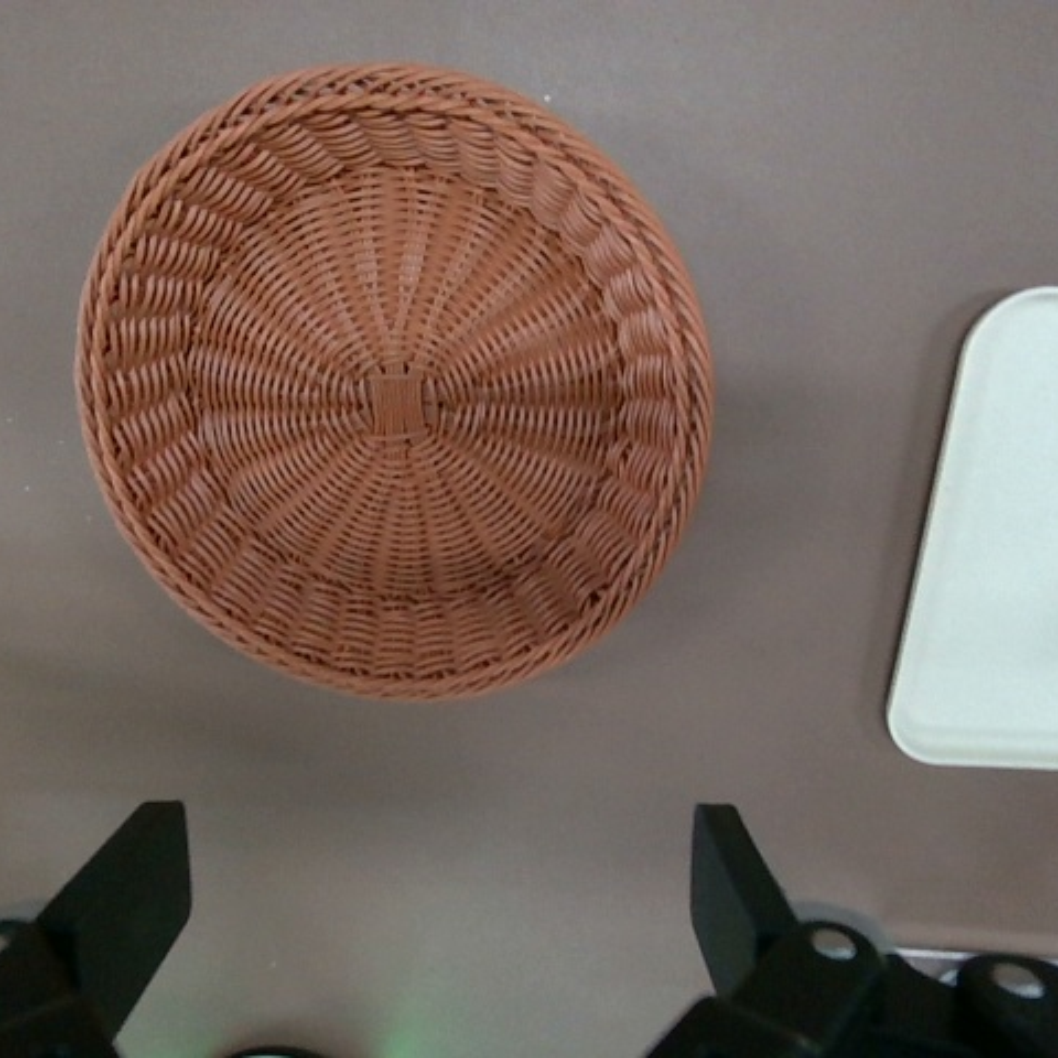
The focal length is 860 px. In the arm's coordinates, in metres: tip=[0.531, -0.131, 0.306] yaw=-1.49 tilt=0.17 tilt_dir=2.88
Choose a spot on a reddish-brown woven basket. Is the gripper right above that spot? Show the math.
Reddish-brown woven basket: at (397, 378)
Going straight down, the gripper lands at: (515, 460)
Offset right in the image ≈ -0.058 m
Offset up in the image ≈ 0.043 m
Image right, in the arm's axes = (cos(yaw), sin(yaw)) = (cos(-1.49), sin(-1.49)) = (0.081, -0.997)
Image up, in the arm's axes = (-sin(yaw), cos(yaw)) = (0.997, 0.081)
Move = offset right * image right + offset up * image up = -0.058 * (0.081, -0.997) + 0.043 * (0.997, 0.081) = (0.038, 0.061) m
New position = tip + move = (0.531, -0.131) + (0.038, 0.061) = (0.569, -0.070) m
Distance to move = sqrt(0.038^2 + 0.061^2) = 0.072 m
Lined up (within 0.02 m)? 0.072 >= 0.02, so no
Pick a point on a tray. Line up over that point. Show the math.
Tray: at (1056, 530)
Going straight down, the gripper lands at: (515, 460)
Offset right in the image ≈ 0.287 m
Offset up in the image ≈ -0.042 m
Image right, in the arm's axes = (cos(yaw), sin(yaw)) = (cos(-1.49), sin(-1.49)) = (0.081, -0.997)
Image up, in the arm's axes = (-sin(yaw), cos(yaw)) = (0.997, 0.081)
Move = offset right * image right + offset up * image up = 0.287 * (0.081, -0.997) + (-0.042) * (0.997, 0.081) = (-0.019, -0.290) m
New position = tip + move = (0.531, -0.131) + (-0.019, -0.290) = (0.512, -0.421) m
Distance to move = sqrt((-0.019)^2 + (-0.290)^2) = 0.291 m
Lined up before the move (within 0.02 m)? 0.291 >= 0.02, so no
